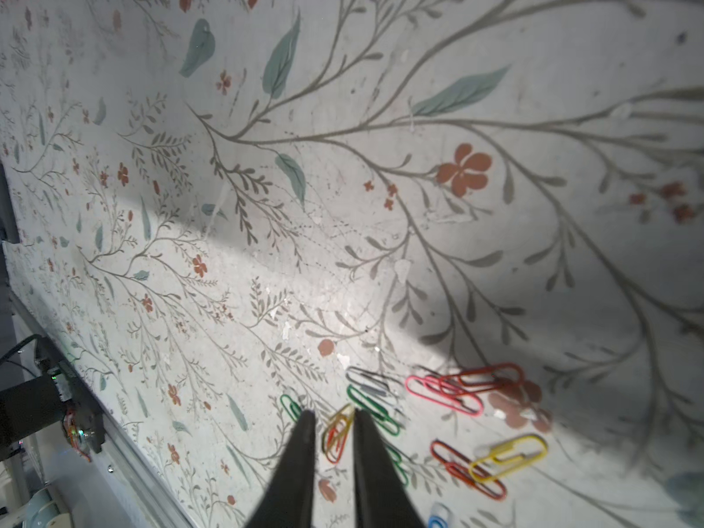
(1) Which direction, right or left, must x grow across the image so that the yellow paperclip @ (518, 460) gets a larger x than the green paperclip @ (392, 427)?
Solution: Right.
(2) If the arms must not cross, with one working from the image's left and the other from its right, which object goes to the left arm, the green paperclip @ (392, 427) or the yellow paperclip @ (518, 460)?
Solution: The green paperclip.
